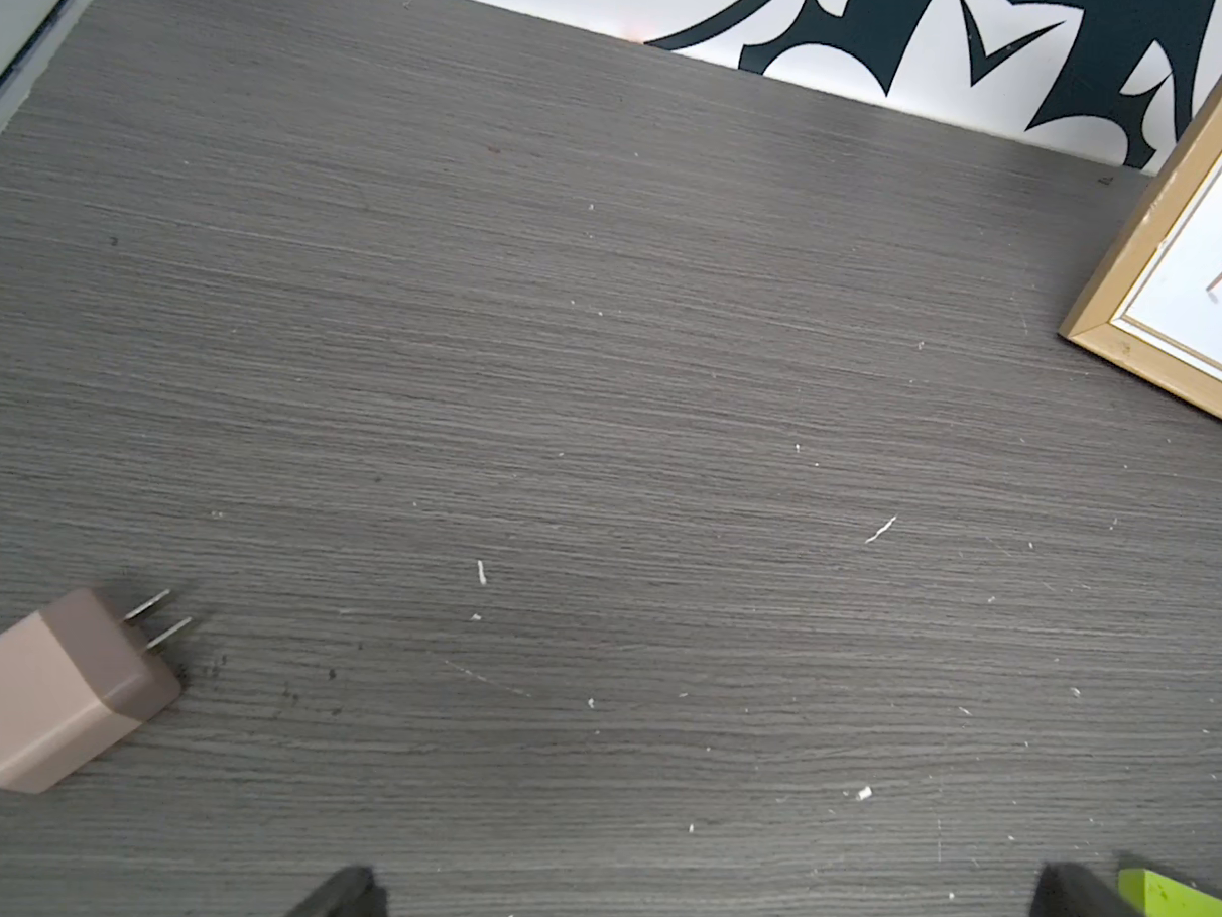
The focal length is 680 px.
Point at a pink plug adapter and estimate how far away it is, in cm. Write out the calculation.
Pixel: (65, 686)
Edge pixels: (30, 615), (114, 743)
Size in pixels = sqrt((114 - 30)^2 + (743 - 615)^2) = 153 px
Actual size: about 4.5 cm
Depth = focal length * actual size / size in pixels = 680 * 4.5 / 153 = 20.0 cm
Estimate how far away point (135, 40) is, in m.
0.365
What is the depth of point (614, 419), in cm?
32.1
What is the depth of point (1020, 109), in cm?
51.8
